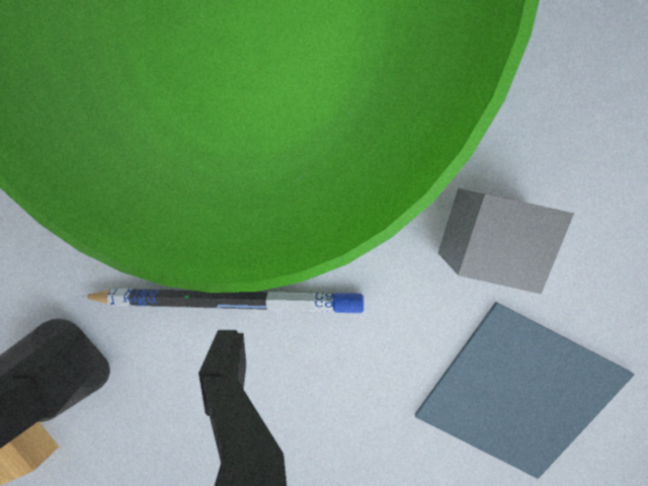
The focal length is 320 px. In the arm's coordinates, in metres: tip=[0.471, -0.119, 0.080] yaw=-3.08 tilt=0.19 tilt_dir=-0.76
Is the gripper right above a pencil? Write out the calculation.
Pencil: pixel (233, 300)
Going straight down, the gripper lands at: (209, 299)
Error right in the image: about 0.011 m
Error up in the image: about 0.000 m
Image right, in the arm's axes = (cos(yaw), sin(yaw)) = (cos(-3.08), sin(-3.08)) = (-0.998, -0.062)
Image up, in the arm's axes = (-sin(yaw), cos(yaw)) = (0.062, -0.998)
Move = error right * image right + error up * image up = 0.011 * (-0.998, -0.062) + 0.000 * (0.062, -0.998) = (-0.011, -0.001) m
Goal = tip + move = (0.471, -0.119) + (-0.011, -0.001) = (0.460, -0.120) m
Length of the move = sqrt((-0.011)^2 + (-0.001)^2) = 0.011 m
Lined up (within 0.02 m)? 0.011 < 0.02, so yes
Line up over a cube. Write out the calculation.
Cube: pixel (503, 240)
Going straight down, the gripper lands at: (209, 299)
Error right in the image: about 0.105 m
Error up in the image: about 0.035 m
Image right, in the arm's axes = (cos(yaw), sin(yaw)) = (cos(-3.08), sin(-3.08)) = (-0.998, -0.062)
Image up, in the arm's axes = (-sin(yaw), cos(yaw)) = (0.062, -0.998)
Move = error right * image right + error up * image up = 0.105 * (-0.998, -0.062) + 0.035 * (0.062, -0.998) = (-0.103, -0.041) m
Goal = tip + move = (0.471, -0.119) + (-0.103, -0.041) = (0.368, -0.160) m
Length of the move = sqrt((-0.103)^2 + (-0.041)^2) = 0.111 m
Lined up before moving (within 0.02 m)? 0.111 >= 0.02, so no
